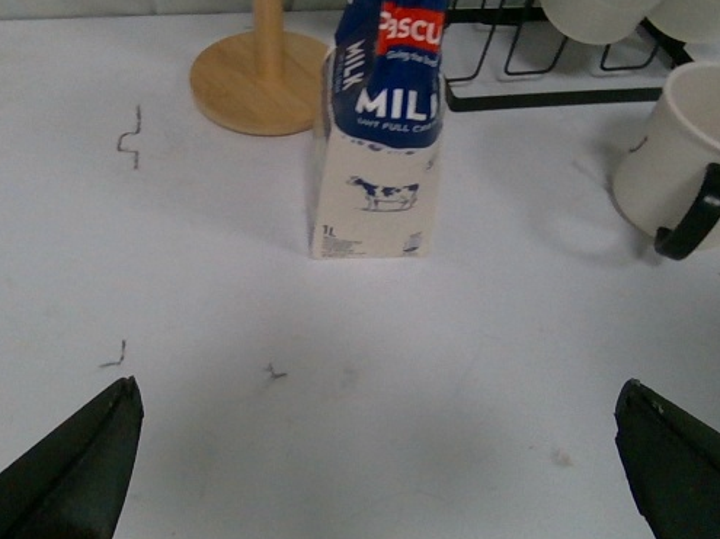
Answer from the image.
<question>the cup at (701, 173) less than 80 centimeters from the end effector fingertips</question>
<answer>Yes.</answer>
